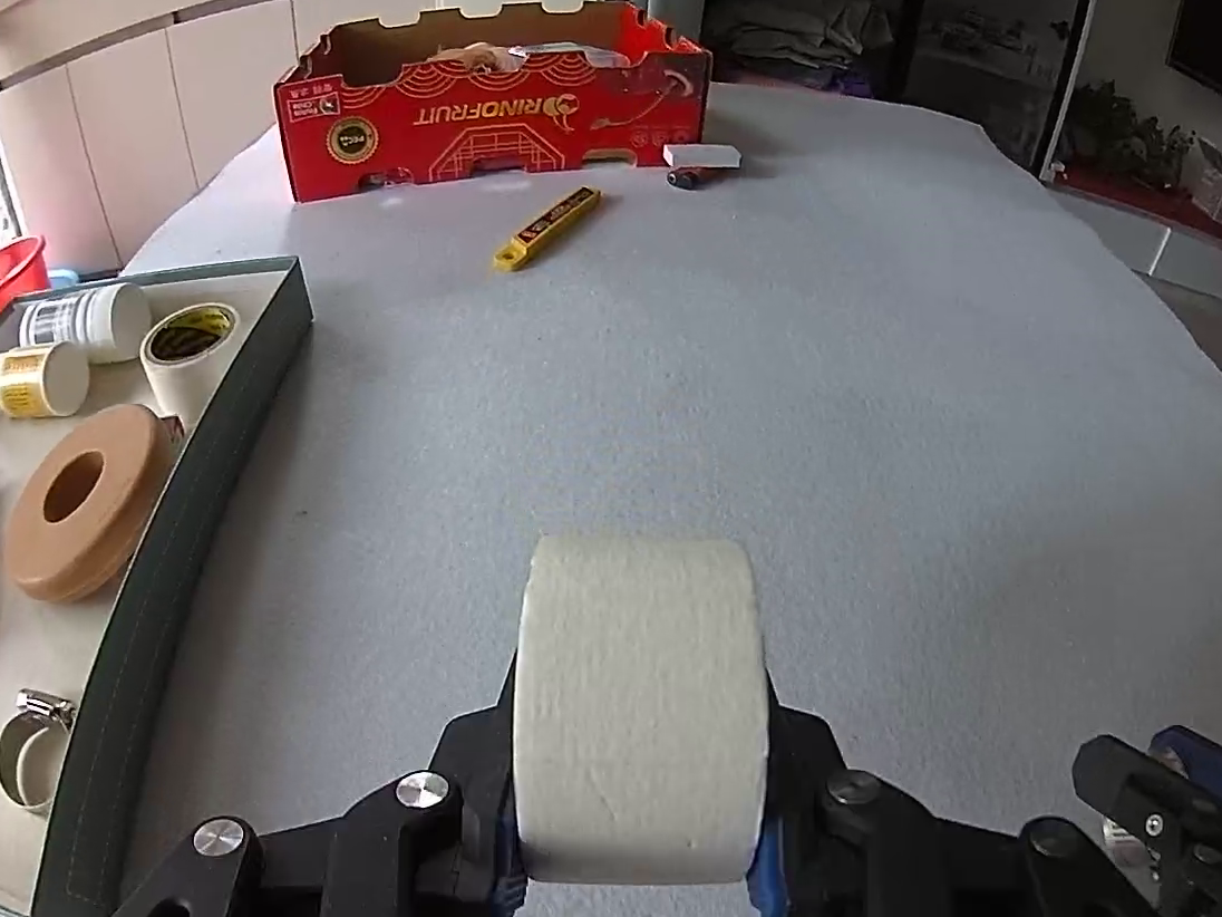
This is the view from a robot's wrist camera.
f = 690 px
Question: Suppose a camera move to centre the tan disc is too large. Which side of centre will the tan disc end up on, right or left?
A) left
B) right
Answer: B) right

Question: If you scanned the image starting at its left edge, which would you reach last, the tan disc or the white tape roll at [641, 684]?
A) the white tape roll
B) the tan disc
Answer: A) the white tape roll

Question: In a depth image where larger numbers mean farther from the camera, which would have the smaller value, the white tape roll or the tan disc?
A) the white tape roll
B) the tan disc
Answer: A) the white tape roll

